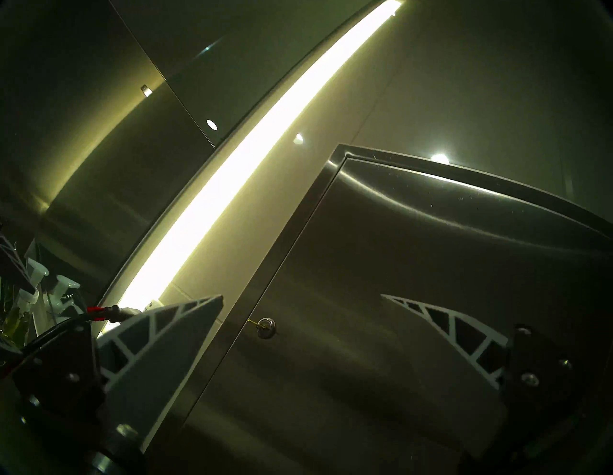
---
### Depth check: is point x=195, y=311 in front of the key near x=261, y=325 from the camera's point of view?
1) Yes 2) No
1

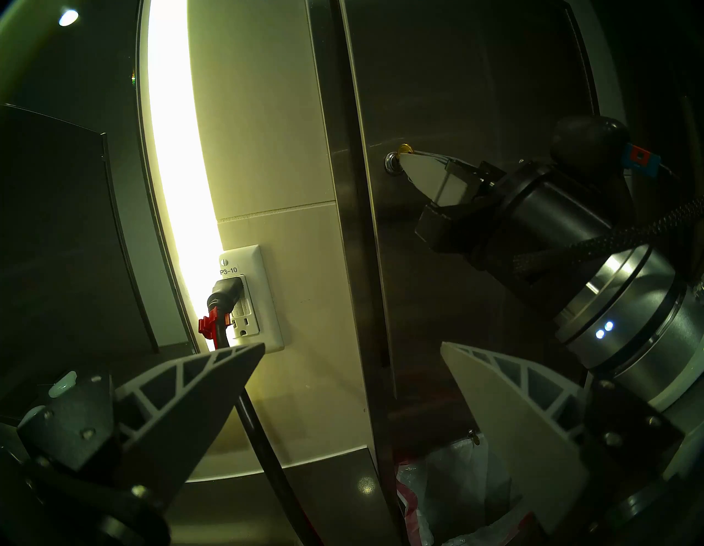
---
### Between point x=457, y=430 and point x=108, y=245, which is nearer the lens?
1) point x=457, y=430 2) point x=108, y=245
2

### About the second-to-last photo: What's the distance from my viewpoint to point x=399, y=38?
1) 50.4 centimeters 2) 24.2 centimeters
1

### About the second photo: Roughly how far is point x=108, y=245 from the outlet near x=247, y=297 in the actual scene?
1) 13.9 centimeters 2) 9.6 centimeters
1

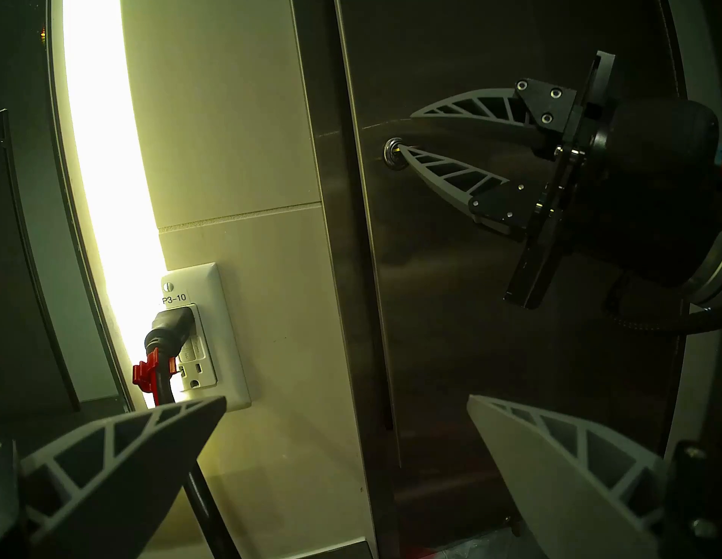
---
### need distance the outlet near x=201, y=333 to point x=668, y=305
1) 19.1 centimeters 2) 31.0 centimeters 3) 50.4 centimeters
3

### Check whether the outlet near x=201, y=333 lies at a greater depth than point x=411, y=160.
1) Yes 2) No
1

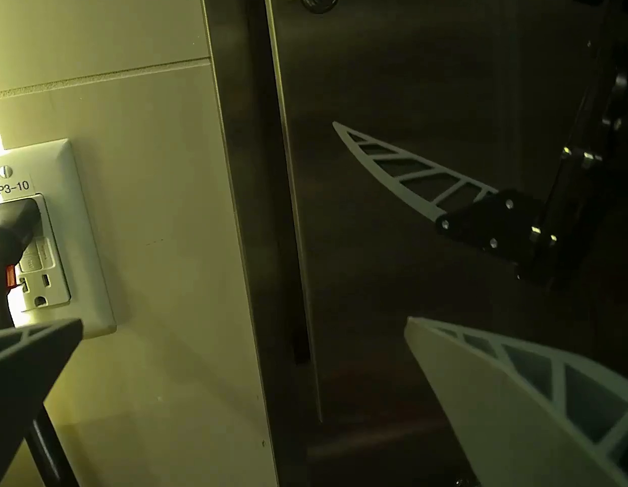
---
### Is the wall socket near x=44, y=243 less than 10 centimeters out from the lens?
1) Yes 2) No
2

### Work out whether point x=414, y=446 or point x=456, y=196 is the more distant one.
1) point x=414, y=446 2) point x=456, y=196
1

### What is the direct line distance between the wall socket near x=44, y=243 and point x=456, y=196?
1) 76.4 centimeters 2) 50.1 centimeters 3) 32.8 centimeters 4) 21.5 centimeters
4

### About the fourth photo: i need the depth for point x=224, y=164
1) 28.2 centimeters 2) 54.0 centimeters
1

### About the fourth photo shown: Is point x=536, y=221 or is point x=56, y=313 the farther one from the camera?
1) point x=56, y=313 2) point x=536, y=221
1

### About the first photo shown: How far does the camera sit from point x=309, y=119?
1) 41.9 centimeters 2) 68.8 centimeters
1

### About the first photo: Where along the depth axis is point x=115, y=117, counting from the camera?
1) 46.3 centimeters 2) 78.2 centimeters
2

